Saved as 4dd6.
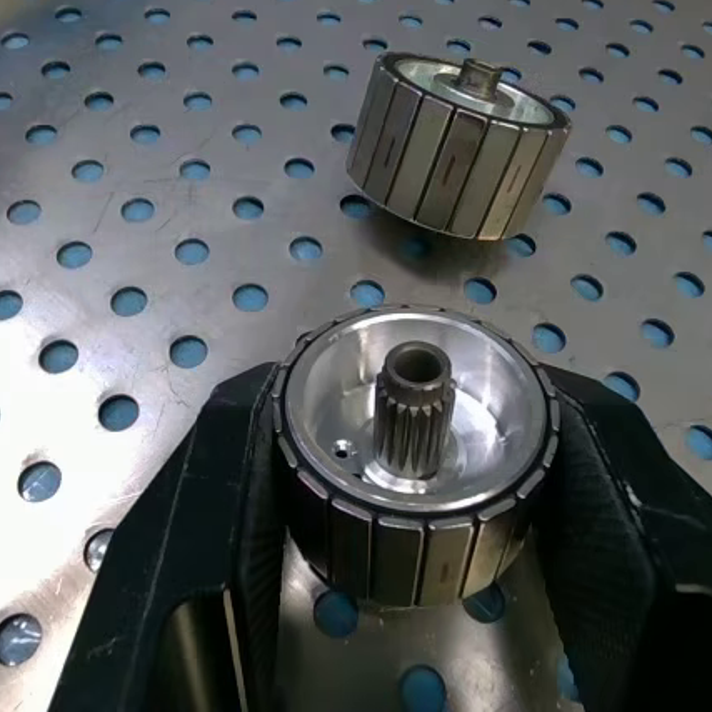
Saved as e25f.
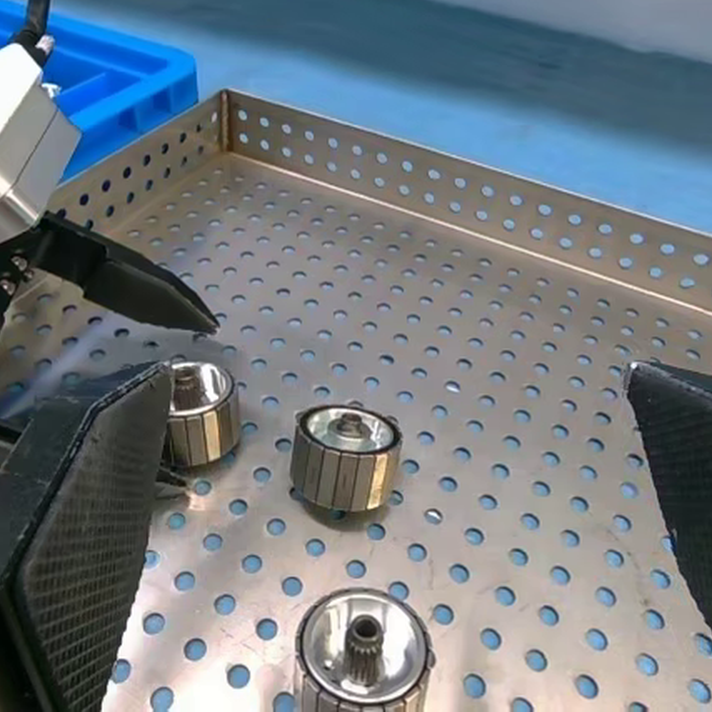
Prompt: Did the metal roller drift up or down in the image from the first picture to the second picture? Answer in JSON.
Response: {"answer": "down"}

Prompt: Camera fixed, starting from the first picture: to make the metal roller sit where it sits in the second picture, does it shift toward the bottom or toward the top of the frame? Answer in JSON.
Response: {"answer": "toward the bottom"}

